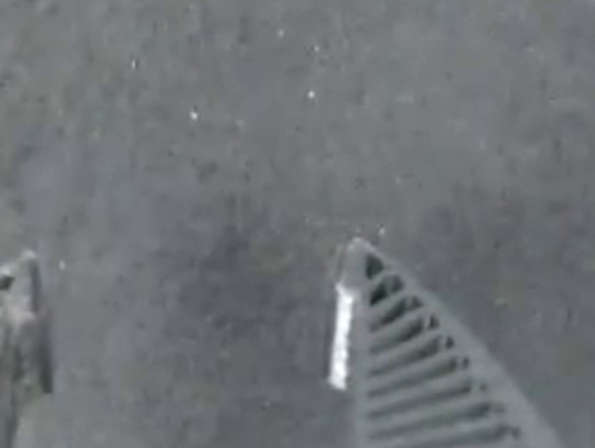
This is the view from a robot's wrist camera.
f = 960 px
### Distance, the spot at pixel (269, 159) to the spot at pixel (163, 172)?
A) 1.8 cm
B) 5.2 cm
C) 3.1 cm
A

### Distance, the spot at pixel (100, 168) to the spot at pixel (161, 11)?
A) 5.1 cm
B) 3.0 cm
B

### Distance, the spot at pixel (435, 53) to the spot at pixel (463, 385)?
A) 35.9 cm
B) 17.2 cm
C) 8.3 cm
C

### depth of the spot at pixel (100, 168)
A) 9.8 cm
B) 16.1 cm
B

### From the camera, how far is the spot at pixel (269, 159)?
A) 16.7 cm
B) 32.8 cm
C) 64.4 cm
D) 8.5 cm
A

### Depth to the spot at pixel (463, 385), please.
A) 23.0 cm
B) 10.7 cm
B

